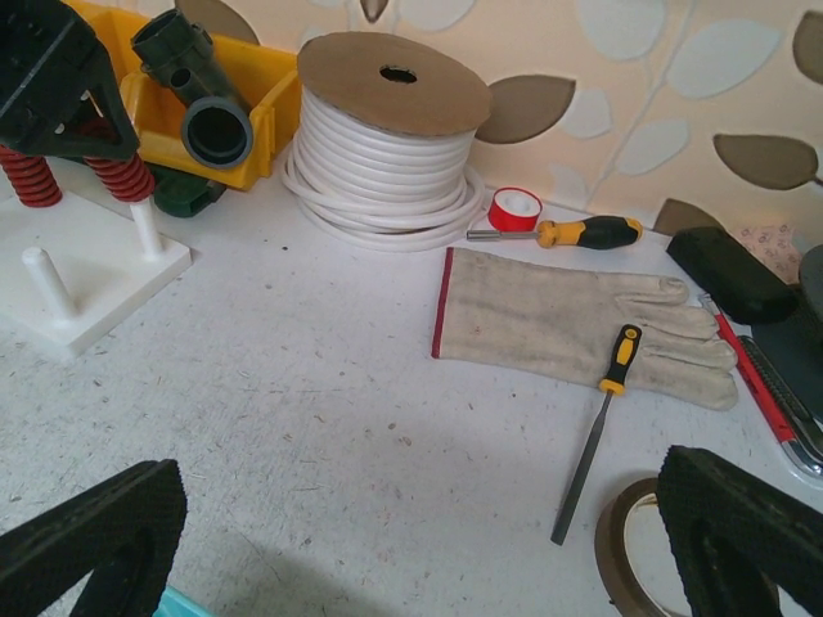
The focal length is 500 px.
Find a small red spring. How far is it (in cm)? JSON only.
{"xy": [126, 179], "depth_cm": 31.6}
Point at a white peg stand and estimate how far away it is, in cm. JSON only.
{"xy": [81, 266], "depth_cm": 36.9}
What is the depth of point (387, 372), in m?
0.36
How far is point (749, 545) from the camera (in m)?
0.07
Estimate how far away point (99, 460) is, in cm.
29.1
